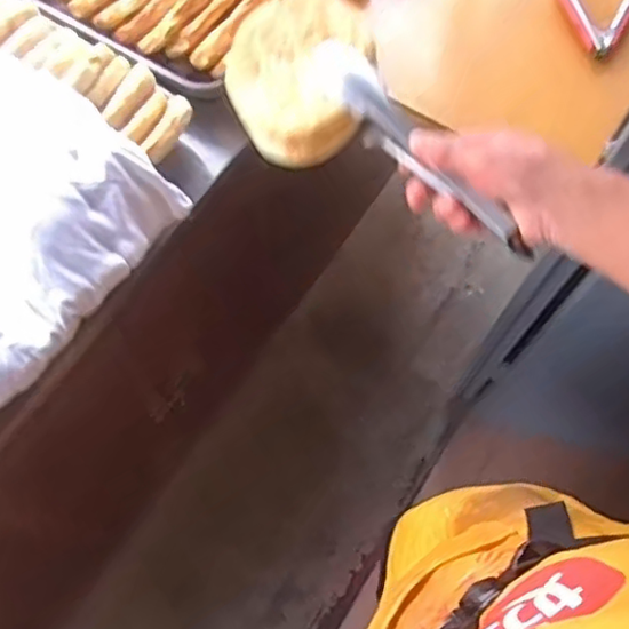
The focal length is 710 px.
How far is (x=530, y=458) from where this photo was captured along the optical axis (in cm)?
146.3

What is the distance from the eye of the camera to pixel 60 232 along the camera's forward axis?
2.187ft

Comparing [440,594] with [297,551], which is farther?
[297,551]

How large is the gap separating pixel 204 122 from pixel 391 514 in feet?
3.060

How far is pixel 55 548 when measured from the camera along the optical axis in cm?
125.6

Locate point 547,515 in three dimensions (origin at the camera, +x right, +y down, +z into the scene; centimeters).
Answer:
(18.4, 15.9, 55.2)

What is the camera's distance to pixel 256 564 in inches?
55.81

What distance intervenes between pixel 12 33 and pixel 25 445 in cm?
74.1

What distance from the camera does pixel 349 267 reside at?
5.655ft

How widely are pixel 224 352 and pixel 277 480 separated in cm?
30.1

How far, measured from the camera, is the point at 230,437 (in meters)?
1.496

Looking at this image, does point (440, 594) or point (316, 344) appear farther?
point (316, 344)

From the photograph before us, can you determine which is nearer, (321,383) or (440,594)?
(440,594)

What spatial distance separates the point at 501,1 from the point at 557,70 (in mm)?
111

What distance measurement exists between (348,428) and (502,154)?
1.136m

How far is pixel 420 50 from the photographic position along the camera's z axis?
924 mm

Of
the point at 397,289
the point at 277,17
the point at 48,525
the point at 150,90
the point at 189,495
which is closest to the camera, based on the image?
the point at 277,17

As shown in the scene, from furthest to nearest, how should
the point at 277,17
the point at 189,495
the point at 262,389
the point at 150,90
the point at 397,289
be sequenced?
the point at 397,289
the point at 262,389
the point at 189,495
the point at 150,90
the point at 277,17

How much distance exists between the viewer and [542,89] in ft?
2.773

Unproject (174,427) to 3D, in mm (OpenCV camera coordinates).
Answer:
(-282, 228, 1424)

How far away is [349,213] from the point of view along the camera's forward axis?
1.728m

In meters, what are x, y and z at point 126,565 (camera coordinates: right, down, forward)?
(-0.362, 0.484, 1.343)

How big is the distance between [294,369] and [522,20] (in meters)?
0.935
